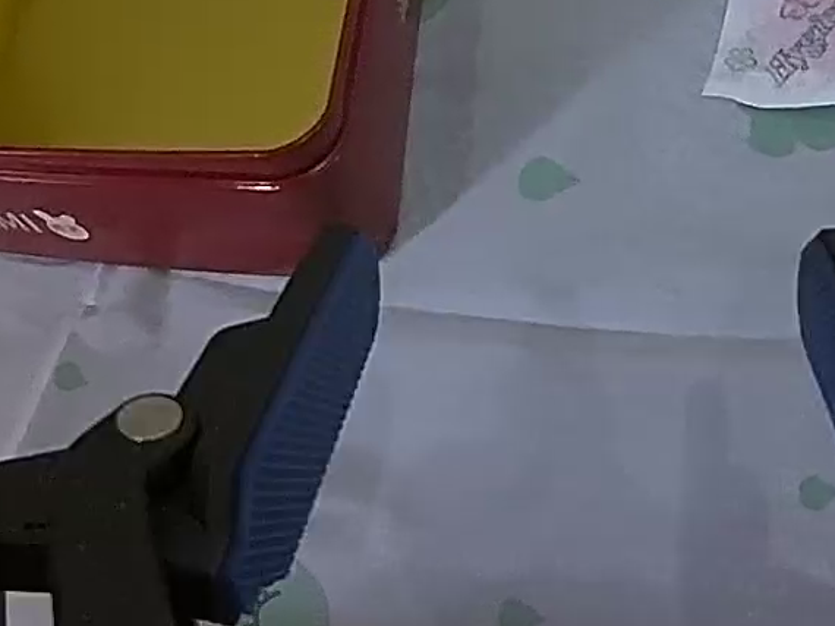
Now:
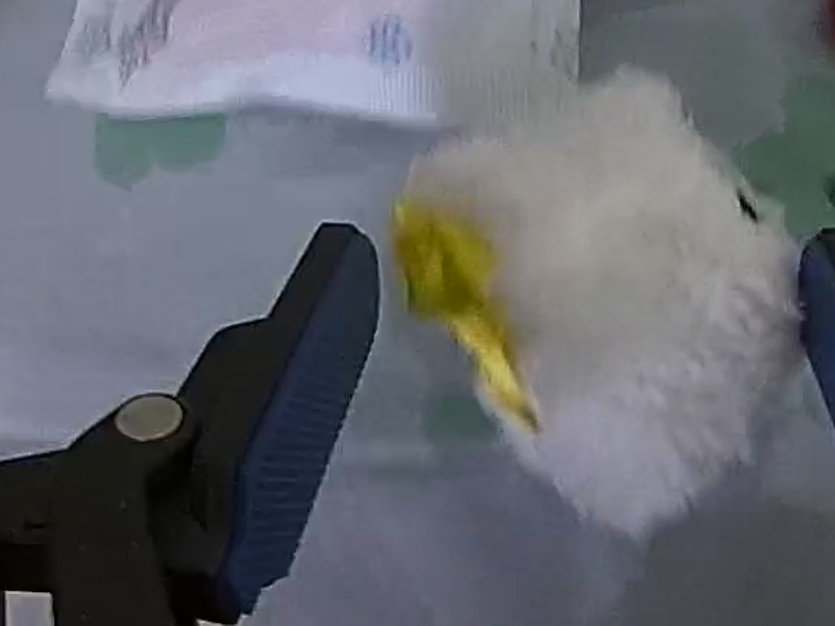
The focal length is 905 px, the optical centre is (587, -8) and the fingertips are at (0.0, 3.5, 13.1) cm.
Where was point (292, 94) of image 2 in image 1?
out of view
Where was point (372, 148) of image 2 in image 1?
out of view
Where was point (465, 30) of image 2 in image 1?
out of view
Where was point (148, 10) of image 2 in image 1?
[805, 33]
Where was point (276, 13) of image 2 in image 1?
out of view
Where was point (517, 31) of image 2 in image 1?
out of view
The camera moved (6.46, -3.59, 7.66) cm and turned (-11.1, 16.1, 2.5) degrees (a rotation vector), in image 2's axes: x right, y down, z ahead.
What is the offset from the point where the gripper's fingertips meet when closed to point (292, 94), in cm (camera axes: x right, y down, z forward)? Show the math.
In image 1: out of view, so can't triangulate
Depth by eye ≈ 13.6 cm
Right of the camera ≈ -4.6 cm
Down from the camera ≈ 1.6 cm
From the fingertips = (right, down, depth) - fingertips = (-4.6, 1.6, 13.6) - (0.0, 3.5, 13.1) = (-4.6, -1.9, 0.5) cm
Between the fingers? maybe
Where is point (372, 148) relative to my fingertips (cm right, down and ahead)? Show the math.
In image 1: out of view, so can't triangulate
Depth by eye ≈ 15.1 cm
Right of the camera = (x - centre x) * depth / focal length = (372 - 587) * 15.1 / 905 = -3.6 cm
Down from the camera = (y - centre y) * depth / focal length = (148 - (-8)) * 15.1 / 905 = 2.6 cm
From the fingertips = (right, down, depth) - fingertips = (-3.6, 2.6, 15.1) - (0.0, 3.5, 13.1) = (-3.6, -0.9, 2.0) cm
Between the fingers? no
